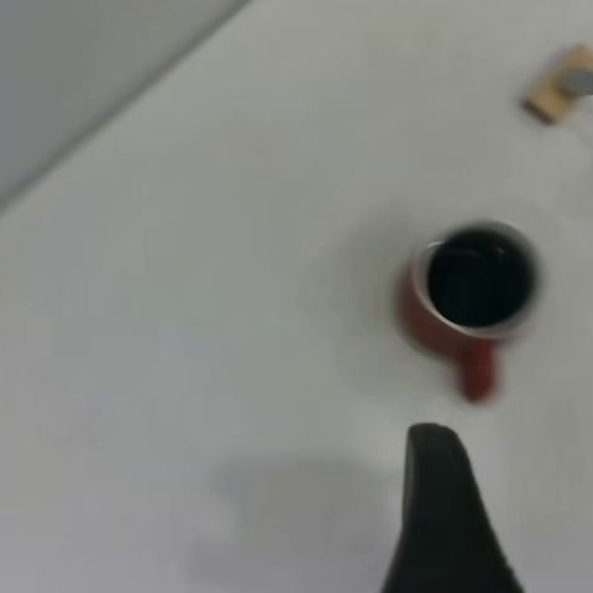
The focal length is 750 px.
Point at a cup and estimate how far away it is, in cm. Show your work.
Location: (471, 284)
Endpoints: (437, 353), (502, 224)
Size in the image = sqrt((502 - 437)^2 + (353 - 224)^2) = 144 px
Real size: about 10.0 cm
Depth = focal length * real size / size in the image = 750 * 10.0 / 144 = 52.1 cm
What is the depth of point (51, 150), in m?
0.623
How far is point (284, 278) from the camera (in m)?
0.573
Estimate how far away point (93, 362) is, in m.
0.572
